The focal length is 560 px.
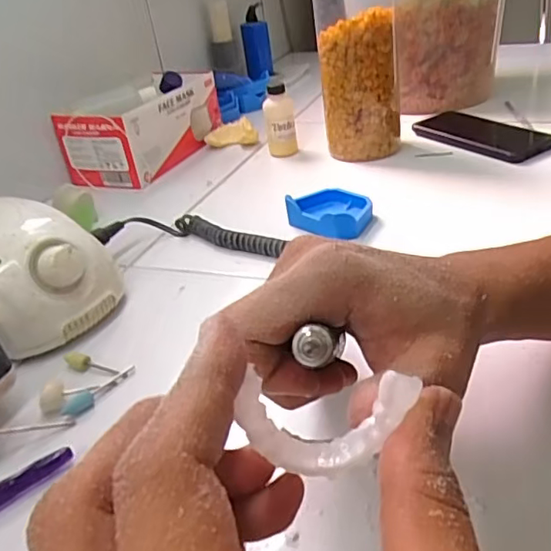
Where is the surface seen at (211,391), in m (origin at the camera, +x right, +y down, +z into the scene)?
(-0.015, 0.027, 0.136)

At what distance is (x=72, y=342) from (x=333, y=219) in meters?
0.23

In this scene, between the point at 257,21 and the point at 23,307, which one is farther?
the point at 257,21

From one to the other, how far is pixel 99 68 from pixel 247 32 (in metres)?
0.29

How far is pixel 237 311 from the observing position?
216mm

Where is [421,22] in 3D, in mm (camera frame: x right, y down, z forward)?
(188, -325, 690)

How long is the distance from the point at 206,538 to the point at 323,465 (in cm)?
5.8

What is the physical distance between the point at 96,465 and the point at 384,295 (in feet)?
0.41

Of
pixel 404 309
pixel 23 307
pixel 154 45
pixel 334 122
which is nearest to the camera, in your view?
pixel 404 309

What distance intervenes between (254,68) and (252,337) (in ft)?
2.99

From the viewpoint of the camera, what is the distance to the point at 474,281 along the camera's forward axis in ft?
0.84

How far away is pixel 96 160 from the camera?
2.160 ft

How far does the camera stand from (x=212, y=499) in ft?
0.39

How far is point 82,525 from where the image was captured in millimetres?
127

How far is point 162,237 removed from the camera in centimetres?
54.1

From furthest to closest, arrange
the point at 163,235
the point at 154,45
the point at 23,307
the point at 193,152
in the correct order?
the point at 154,45 → the point at 193,152 → the point at 163,235 → the point at 23,307

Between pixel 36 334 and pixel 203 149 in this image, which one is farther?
pixel 203 149

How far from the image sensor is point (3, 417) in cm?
36.5

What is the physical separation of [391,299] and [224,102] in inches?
27.35

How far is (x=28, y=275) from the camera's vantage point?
0.40 m

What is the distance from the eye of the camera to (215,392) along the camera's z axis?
0.14 metres

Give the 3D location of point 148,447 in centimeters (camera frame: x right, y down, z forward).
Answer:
(-2.6, 3.6, 12.2)

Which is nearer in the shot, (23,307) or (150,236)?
(23,307)
